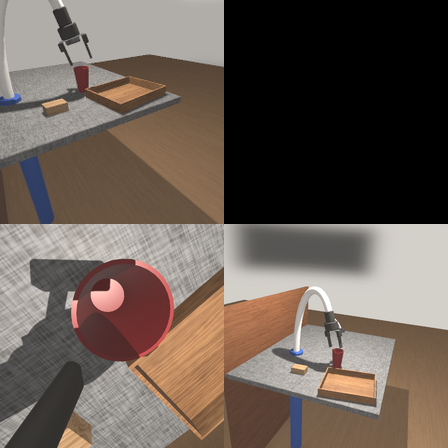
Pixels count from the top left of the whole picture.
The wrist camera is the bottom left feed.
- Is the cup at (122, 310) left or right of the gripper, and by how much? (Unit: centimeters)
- 3.0 centimeters left
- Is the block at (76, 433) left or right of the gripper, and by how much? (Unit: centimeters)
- 9.5 centimeters left
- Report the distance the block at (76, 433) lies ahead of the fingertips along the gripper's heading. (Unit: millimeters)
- Approximately 76 millimeters
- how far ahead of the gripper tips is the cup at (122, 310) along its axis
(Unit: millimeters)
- Approximately 122 millimeters
